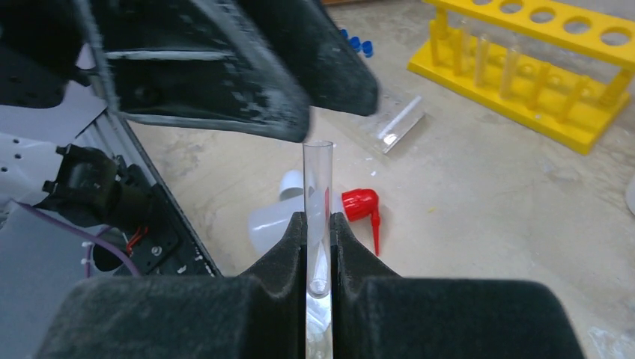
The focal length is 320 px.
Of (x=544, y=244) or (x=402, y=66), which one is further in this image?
(x=402, y=66)

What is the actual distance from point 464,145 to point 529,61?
125mm

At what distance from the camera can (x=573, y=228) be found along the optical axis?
309 mm

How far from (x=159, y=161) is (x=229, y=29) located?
51.9 cm

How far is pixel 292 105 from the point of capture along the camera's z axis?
0.302ft

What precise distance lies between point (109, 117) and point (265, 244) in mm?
502

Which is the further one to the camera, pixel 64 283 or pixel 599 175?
pixel 64 283

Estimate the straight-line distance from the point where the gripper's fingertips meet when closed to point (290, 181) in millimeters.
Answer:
250

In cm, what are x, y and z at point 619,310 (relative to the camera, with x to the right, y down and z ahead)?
(25.5, 10.9, 27.5)

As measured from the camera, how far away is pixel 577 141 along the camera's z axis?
0.326 m

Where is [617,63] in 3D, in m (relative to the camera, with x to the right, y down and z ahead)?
(0.250, -0.102, 0.272)

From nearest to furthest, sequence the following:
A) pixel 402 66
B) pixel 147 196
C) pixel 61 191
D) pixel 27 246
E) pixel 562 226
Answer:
pixel 562 226 → pixel 61 191 → pixel 402 66 → pixel 147 196 → pixel 27 246

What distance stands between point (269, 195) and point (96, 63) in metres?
0.336

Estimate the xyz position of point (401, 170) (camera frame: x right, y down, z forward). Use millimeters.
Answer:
(95, -16, 394)

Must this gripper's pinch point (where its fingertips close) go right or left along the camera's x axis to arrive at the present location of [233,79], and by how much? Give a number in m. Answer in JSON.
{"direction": "left", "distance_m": 0.026}

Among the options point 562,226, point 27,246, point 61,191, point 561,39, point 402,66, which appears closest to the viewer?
point 561,39

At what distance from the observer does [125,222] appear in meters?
0.452

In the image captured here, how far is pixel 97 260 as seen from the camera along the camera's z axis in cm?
48.9

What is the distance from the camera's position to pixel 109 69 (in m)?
0.113

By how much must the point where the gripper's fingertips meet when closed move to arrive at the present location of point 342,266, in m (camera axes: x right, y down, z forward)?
(0.006, 0.006, -0.066)

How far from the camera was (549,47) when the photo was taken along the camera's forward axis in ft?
1.280

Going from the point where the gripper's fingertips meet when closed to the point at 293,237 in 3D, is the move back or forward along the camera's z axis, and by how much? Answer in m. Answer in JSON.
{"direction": "back", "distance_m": 0.041}

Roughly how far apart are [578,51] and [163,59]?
0.345 meters

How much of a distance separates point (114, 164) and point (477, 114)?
0.467 m

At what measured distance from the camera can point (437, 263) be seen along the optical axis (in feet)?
1.112

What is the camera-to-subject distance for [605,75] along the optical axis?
1.161 feet
